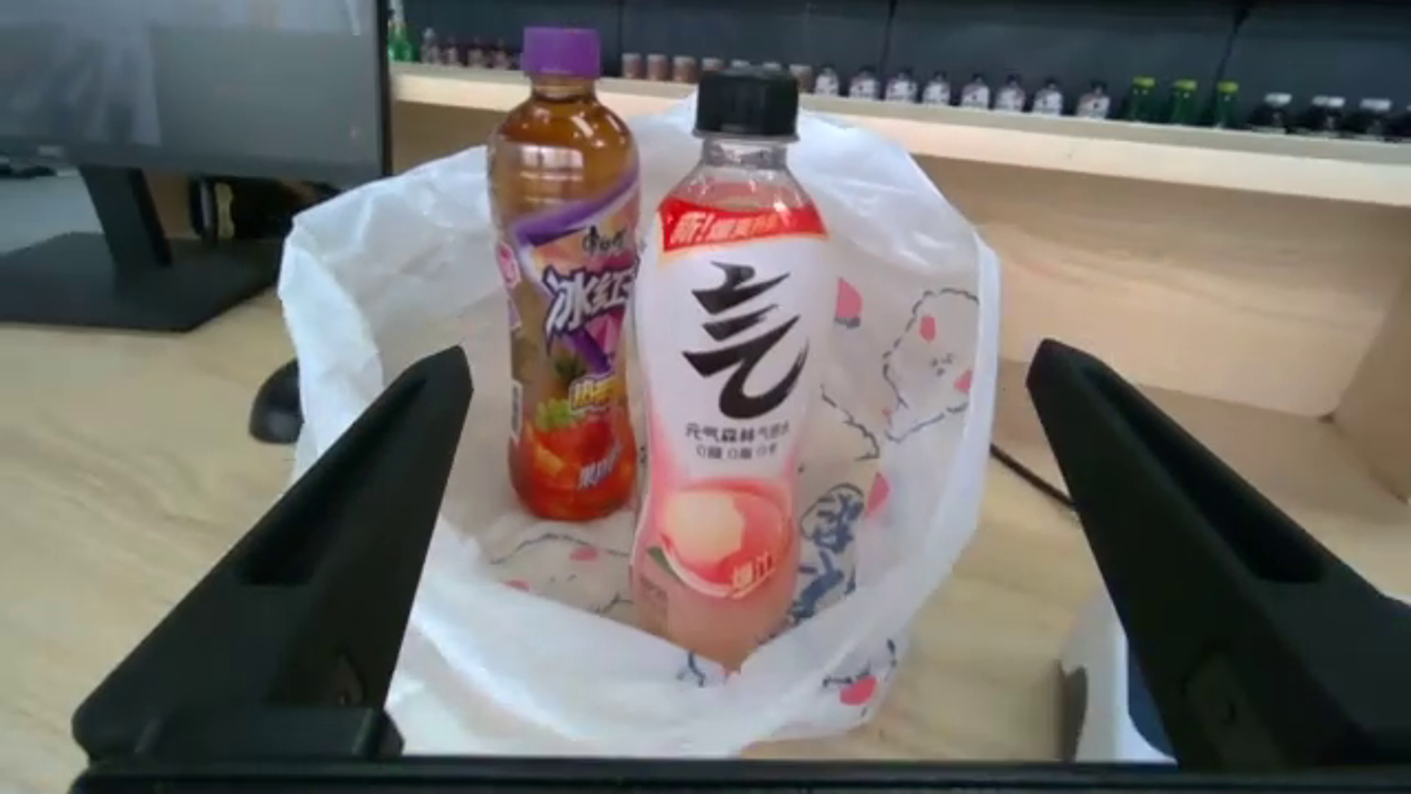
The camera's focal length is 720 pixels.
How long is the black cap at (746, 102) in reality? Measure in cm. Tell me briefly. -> Around 3.0 cm long.
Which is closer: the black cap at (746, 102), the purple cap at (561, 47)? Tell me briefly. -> The black cap is closer to the camera.
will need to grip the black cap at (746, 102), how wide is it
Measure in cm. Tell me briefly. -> It's about 1.9 cm across.
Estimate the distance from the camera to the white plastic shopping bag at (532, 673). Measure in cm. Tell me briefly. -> 24.1 cm or so.
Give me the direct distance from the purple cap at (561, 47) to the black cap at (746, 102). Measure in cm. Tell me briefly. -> About 11.4 cm apart.
